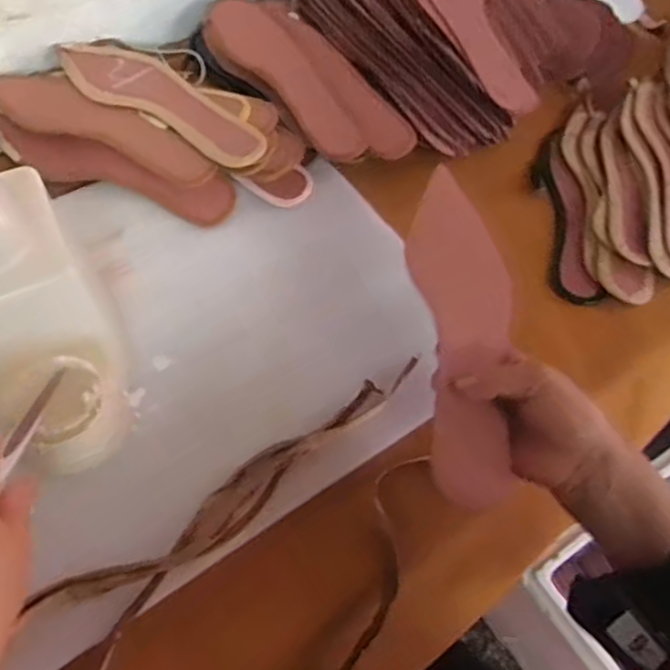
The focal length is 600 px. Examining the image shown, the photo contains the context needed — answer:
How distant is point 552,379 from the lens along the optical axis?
1.255 ft

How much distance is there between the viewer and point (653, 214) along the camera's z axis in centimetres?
58.9

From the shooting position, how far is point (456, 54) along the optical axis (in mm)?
613

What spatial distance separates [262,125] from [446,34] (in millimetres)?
221

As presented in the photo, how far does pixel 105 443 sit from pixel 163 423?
50mm

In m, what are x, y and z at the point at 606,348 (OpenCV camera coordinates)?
(0.244, 0.012, 0.538)

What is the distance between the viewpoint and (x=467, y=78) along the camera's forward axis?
60.5 cm

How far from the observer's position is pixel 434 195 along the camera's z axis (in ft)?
1.510

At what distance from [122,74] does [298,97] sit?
0.176 meters

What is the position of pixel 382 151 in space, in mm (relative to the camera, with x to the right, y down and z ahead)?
(47, -178, 582)

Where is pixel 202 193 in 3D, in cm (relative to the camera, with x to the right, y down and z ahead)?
(-12.3, -13.1, 55.5)

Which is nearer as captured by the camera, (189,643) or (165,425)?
(189,643)

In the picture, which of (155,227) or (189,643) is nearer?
(189,643)

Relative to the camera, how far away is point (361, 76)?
2.055 ft

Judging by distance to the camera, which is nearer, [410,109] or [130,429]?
[130,429]

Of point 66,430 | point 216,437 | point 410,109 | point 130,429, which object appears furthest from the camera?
point 410,109

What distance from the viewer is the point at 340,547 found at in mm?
421

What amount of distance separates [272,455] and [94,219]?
10.85 inches

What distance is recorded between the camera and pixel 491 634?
40.34 inches

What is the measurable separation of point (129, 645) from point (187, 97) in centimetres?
47.2

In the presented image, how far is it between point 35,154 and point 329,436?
392mm

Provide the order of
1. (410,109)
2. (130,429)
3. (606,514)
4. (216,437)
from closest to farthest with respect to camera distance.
(606,514)
(130,429)
(216,437)
(410,109)

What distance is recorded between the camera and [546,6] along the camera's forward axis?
663mm
